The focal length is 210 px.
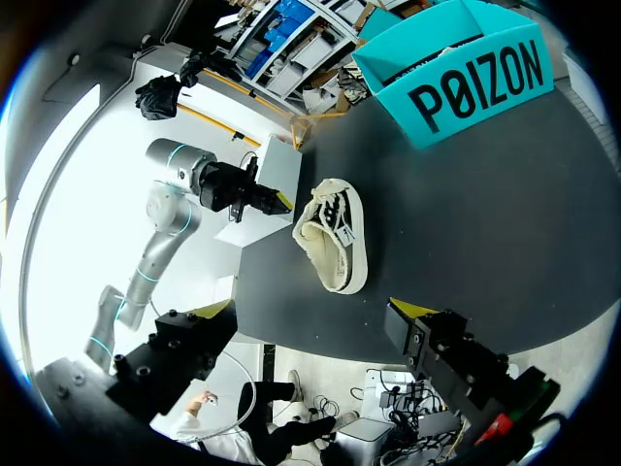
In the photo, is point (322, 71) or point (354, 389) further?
point (322, 71)

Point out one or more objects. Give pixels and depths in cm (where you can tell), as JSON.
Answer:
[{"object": "open shoebox", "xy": [475, 78]}, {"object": "shoe", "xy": [335, 233], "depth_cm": 34.4}]

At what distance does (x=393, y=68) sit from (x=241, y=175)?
19.15 inches

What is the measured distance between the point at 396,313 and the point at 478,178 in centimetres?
28.8

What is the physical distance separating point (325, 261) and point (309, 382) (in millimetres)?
1357

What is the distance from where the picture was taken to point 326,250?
0.39m

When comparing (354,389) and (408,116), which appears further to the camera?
(354,389)

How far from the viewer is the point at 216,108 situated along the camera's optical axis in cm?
181.7

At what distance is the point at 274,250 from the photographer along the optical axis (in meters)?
0.64

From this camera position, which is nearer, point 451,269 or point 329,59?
point 451,269

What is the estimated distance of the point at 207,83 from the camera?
1579 mm

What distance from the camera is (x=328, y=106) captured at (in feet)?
7.46

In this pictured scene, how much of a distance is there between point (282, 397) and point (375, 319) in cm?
138.5

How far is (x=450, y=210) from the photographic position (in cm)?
26.5

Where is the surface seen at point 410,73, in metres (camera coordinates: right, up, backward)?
(0.142, 0.227, -0.202)

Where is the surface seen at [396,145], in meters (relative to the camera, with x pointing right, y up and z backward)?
(0.183, 0.187, -0.390)

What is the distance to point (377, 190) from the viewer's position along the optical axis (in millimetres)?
396

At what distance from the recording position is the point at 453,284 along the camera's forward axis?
230mm
